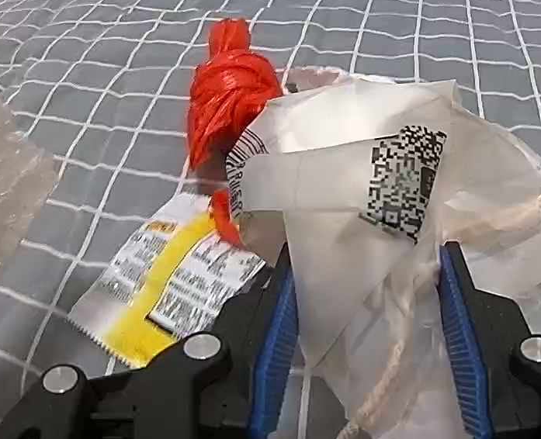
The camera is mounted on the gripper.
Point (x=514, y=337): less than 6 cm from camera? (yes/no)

No.

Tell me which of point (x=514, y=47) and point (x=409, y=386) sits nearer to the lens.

point (x=409, y=386)

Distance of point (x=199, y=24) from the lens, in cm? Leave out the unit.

41.9

